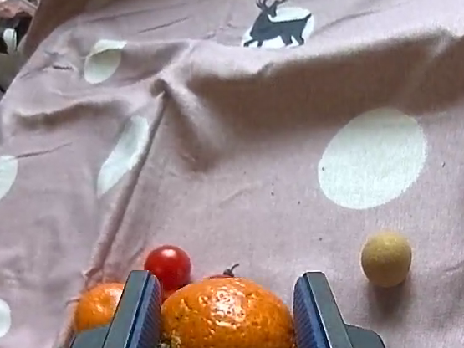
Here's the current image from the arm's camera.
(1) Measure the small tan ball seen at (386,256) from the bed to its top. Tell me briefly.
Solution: It's 2 centimetres tall.
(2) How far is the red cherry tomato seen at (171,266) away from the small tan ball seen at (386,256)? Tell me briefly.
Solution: It comes to 13 centimetres.
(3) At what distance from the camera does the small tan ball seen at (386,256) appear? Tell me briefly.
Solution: Estimated at 23 centimetres.
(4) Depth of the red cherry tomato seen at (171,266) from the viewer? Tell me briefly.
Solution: Roughly 30 centimetres from the viewpoint.
